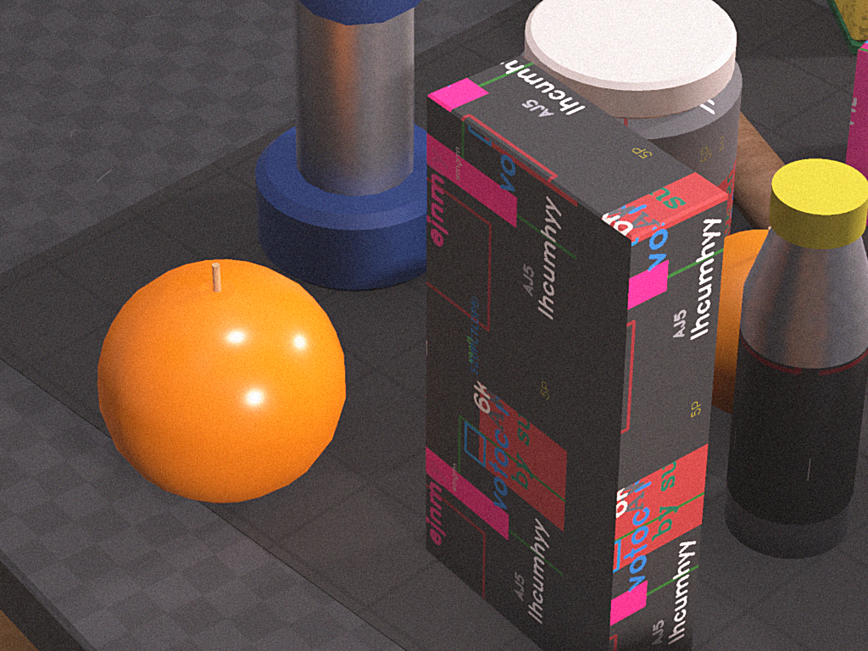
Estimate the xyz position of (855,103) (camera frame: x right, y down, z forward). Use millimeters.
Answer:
(157, -82, 1078)

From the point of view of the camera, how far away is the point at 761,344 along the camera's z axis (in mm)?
912

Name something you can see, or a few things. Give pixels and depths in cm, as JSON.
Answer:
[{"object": "box", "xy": [567, 362], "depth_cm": 84.4}]

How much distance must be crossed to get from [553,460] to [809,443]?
10.1cm

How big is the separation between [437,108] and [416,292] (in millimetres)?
231

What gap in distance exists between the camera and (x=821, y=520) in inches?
37.38

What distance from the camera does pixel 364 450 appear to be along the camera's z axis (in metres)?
1.001

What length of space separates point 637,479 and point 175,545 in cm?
18.5

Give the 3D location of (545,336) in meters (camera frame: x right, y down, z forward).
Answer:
(0.033, 0.003, 0.849)

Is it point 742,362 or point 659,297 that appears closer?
point 659,297

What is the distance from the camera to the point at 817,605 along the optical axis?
940 millimetres

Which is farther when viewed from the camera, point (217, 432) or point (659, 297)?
point (217, 432)

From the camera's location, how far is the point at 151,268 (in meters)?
1.084

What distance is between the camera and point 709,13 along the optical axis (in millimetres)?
1025

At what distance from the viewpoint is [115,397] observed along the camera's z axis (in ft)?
3.104

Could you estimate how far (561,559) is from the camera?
2.923 feet

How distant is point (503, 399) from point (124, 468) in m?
0.172

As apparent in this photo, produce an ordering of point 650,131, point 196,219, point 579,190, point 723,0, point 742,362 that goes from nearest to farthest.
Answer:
point 579,190
point 742,362
point 650,131
point 196,219
point 723,0
